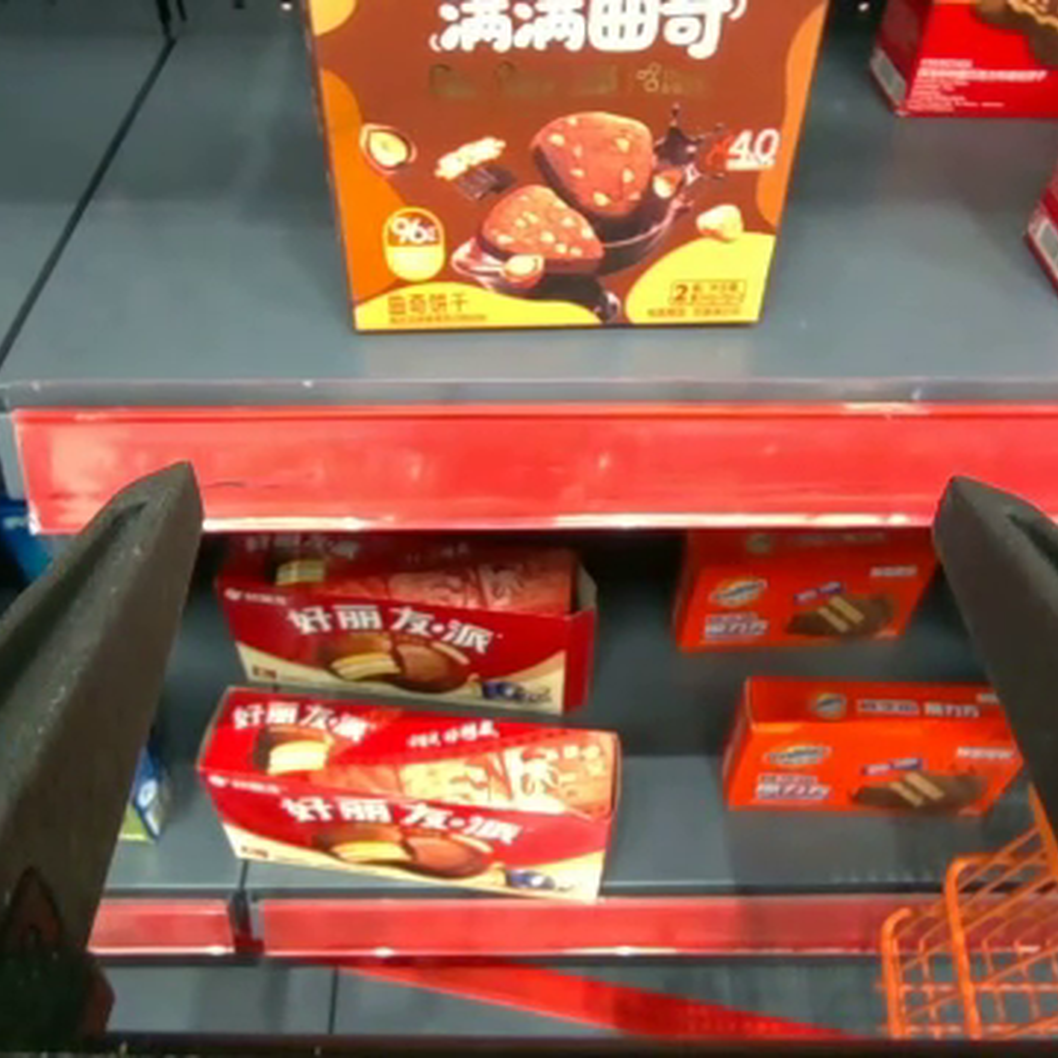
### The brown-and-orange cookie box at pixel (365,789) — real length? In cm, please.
22.1

